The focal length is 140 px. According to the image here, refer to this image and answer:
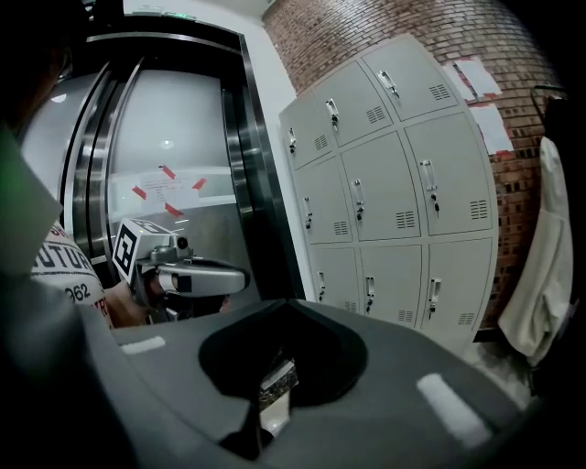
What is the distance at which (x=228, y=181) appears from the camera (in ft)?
2.493

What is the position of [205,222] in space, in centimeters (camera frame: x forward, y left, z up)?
(66.1, 46.6, 5.8)

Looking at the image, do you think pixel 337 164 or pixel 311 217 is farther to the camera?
pixel 311 217

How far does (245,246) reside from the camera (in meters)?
0.803

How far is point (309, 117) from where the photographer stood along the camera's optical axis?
627 millimetres

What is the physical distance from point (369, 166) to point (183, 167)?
0.916 meters

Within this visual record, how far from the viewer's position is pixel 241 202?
31.26 inches

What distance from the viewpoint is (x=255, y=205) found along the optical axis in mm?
814

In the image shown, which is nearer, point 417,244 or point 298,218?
point 417,244

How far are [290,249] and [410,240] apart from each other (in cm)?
57.0

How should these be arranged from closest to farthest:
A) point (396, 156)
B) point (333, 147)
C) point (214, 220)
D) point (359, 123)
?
point (396, 156)
point (359, 123)
point (333, 147)
point (214, 220)

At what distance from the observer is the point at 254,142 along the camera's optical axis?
28.04 inches

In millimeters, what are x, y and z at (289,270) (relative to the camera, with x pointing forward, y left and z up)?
(736, 20, -205)

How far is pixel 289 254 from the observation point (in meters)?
0.747

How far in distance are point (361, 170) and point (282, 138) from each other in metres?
0.562

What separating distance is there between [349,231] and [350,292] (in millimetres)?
337

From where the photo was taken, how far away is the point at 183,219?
1.922ft
